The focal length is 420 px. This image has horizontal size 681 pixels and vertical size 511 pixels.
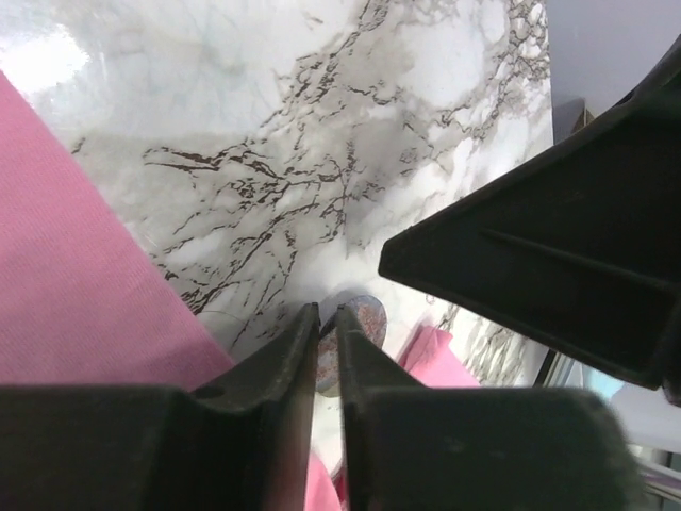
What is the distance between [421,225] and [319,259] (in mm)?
42

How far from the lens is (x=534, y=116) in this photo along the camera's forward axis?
296 mm

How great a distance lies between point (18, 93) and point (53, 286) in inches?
1.54

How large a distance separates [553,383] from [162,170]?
0.500 metres

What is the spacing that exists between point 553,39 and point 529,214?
30.5cm

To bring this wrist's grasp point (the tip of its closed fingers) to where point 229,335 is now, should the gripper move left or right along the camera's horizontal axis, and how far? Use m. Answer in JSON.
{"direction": "left", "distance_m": 0.029}

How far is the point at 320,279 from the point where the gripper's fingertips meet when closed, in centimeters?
1.3

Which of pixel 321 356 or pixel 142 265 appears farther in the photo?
pixel 321 356

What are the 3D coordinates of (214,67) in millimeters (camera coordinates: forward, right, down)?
(111, -34, -52)

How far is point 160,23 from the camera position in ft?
0.323

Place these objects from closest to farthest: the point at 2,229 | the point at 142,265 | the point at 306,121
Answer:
the point at 2,229 < the point at 142,265 < the point at 306,121

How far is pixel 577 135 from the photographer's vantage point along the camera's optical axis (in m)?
0.099

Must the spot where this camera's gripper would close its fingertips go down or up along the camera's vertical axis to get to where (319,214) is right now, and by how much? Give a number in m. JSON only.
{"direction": "up", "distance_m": 0.035}

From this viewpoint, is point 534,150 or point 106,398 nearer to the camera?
point 106,398

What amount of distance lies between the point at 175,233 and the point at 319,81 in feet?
0.232

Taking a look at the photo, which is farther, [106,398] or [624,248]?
[624,248]

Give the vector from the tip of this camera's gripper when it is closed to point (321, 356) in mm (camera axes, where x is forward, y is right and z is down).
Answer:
(11, -2, 18)

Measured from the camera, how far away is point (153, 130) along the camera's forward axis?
101 mm

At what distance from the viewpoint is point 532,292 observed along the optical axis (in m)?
0.113

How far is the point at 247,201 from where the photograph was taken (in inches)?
4.93

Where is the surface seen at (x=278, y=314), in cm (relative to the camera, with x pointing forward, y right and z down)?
(13.1, -2.0, 1.7)

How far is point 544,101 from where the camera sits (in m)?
0.306

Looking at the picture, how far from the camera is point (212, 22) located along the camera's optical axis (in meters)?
0.108

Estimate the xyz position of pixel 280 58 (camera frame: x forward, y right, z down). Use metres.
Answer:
(0.126, -0.019, -0.061)

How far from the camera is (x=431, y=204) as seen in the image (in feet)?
0.680

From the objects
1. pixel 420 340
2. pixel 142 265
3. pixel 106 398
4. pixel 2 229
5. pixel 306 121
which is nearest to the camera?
pixel 106 398

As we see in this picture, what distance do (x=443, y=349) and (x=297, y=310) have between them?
0.339ft
